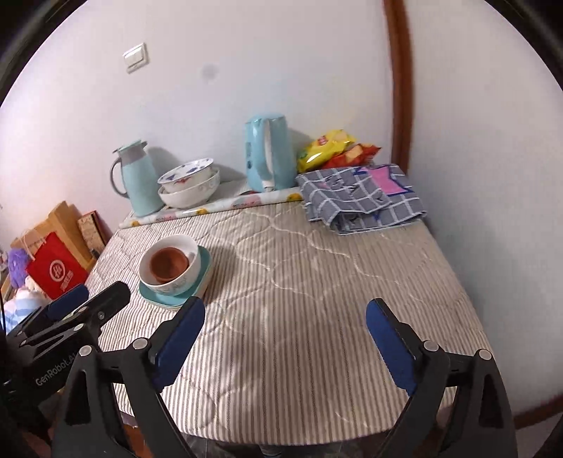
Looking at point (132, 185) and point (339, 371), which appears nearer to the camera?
point (339, 371)

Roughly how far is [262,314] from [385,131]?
0.671 m

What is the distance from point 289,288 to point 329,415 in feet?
0.694

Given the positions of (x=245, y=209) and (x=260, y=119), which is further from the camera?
(x=245, y=209)

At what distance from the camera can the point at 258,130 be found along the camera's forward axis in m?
0.433

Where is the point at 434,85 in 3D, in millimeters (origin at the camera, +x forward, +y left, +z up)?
(355, -388, 405)

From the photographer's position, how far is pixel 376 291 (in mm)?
324

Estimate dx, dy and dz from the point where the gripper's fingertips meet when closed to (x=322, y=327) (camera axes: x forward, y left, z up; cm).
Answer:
(16.2, -5.1, -9.0)

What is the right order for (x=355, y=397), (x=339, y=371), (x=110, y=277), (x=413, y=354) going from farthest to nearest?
1. (x=110, y=277)
2. (x=339, y=371)
3. (x=355, y=397)
4. (x=413, y=354)

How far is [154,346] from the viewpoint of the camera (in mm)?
69

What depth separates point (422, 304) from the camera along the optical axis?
28.8 centimetres

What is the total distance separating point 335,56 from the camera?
0.451 metres

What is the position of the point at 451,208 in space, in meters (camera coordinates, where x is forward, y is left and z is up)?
(0.442, -0.436, 0.083)

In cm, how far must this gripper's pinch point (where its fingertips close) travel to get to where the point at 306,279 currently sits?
23.6

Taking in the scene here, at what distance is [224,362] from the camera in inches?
10.41

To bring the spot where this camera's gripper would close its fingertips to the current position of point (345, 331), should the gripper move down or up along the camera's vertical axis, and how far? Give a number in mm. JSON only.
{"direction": "down", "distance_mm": 93}

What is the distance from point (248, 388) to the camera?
236 millimetres

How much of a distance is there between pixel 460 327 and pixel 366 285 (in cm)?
18.4

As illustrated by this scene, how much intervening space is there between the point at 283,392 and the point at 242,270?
0.751 ft

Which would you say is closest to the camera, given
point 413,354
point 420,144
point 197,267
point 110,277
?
point 413,354

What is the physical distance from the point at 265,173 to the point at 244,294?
11.32 inches

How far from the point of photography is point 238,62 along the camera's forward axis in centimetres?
45.5

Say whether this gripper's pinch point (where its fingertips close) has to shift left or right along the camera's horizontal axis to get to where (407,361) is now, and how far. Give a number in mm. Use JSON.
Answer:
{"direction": "right", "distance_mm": 47}

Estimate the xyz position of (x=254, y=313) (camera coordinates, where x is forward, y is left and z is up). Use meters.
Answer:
(0.321, 0.049, -0.113)

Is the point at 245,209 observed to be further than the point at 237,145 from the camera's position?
No

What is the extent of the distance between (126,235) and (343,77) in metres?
0.816

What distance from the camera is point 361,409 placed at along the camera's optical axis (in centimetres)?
19.6
